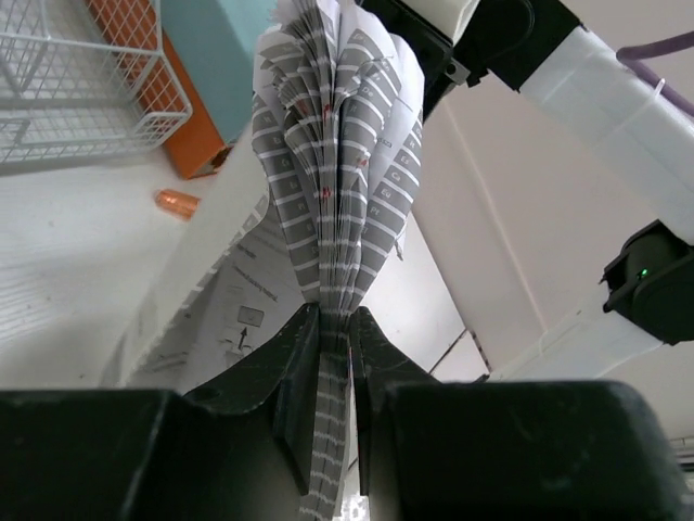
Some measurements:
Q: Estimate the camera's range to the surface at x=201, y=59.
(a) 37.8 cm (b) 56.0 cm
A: (a) 37.8 cm
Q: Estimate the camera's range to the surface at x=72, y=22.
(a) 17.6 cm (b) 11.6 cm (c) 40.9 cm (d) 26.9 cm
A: (c) 40.9 cm
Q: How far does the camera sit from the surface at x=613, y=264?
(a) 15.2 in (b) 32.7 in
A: (a) 15.2 in
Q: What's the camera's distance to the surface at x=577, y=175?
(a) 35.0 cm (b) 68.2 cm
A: (b) 68.2 cm
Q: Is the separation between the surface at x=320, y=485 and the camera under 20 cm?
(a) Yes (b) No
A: (a) Yes
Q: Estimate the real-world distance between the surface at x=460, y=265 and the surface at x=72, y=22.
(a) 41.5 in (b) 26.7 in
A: (b) 26.7 in
